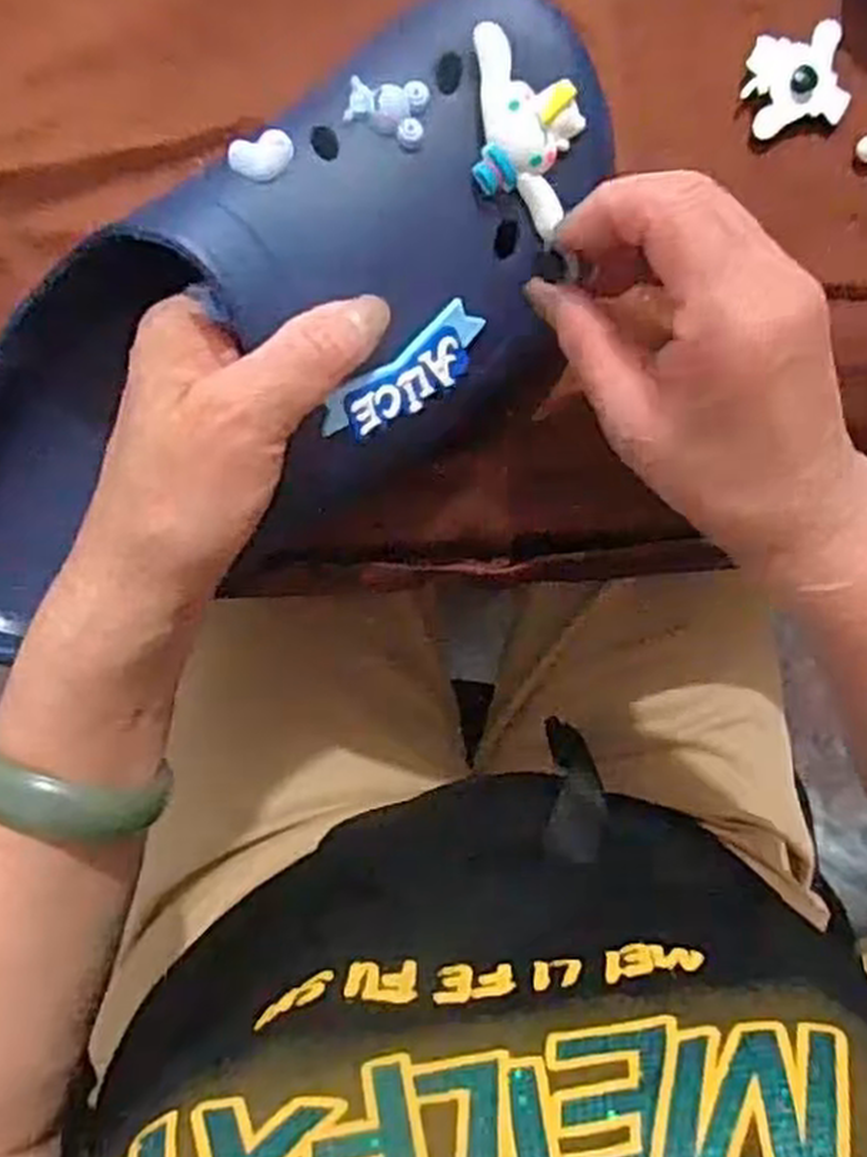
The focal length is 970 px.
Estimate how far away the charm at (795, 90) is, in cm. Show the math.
Edges: (739, 97), (839, 74)
Real span: about 4.1 cm
Span in the image = sqrt((839 - 739)^2 + (97 - 74)^2) = 103 px
Distance = focal length * real span / span in the image = 970 * 4.1 / 103 = 38.6 cm
